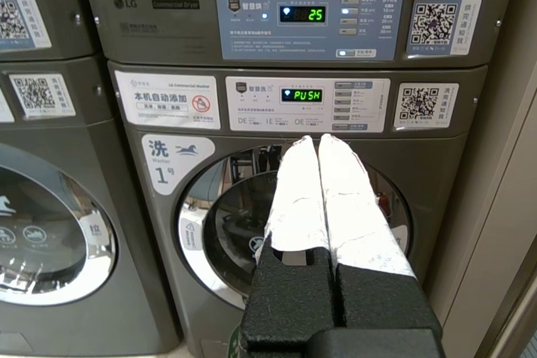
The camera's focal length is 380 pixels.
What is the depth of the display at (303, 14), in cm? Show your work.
Real size: about 7.0 cm
Edges: (279, 14), (325, 14)
Size in pixels = 325 - 279 = 46 px
Distance = focal length * real size / size in pixels = 380 * 7.0 / 46 = 57.8 cm
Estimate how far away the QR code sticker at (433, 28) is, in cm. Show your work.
Real size: about 6.3 cm
Edges: (433, 45), (435, 3)
Size in pixels = sqrt((435 - 433)^2 + (45 - 3)^2) = 42 px
Distance = focal length * real size / size in pixels = 380 * 6.3 / 42 = 57.0 cm
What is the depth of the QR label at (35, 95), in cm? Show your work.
Real size: about 9.7 cm
Edges: (17, 96), (69, 94)
Size in pixels = sqrt((69 - 17)^2 + (96 - 94)^2) = 52 px
Distance = focal length * real size / size in pixels = 380 * 9.7 / 52 = 70.9 cm
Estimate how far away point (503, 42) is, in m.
0.661
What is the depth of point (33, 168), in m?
0.808
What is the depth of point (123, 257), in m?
0.970
